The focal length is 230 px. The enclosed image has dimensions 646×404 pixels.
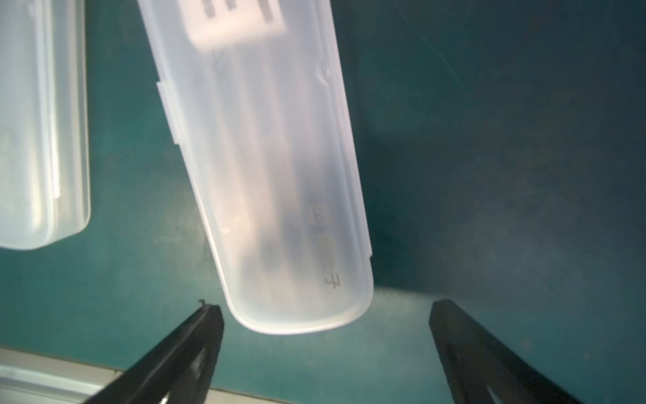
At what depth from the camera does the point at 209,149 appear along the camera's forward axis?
107 millimetres

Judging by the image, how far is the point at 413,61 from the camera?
10.5 centimetres

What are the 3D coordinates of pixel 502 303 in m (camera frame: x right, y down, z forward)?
(0.099, 0.054, 0.123)

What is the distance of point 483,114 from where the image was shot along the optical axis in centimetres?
10.7

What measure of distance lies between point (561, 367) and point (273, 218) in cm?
17.8

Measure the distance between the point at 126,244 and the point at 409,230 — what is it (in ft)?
0.53

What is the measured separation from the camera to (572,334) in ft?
0.41

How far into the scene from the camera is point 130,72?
0.373 ft

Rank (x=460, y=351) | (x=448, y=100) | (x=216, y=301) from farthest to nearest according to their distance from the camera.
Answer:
(x=216, y=301) → (x=448, y=100) → (x=460, y=351)

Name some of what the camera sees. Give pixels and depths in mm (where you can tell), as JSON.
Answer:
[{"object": "green mat", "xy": [489, 175], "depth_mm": 112}, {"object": "clear pencil case", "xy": [272, 195]}, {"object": "metal rail", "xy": [53, 379], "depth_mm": 154}]

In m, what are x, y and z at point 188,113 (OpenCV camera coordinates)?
(-0.061, -0.035, 0.104)

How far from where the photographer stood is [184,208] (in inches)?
4.94

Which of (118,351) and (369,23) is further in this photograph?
(118,351)

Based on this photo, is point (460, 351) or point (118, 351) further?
point (118, 351)

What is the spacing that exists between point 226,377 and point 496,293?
168 mm

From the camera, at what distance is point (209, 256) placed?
13.0 centimetres

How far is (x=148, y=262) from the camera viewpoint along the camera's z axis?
13.3 cm

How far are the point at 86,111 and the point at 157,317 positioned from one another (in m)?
0.12
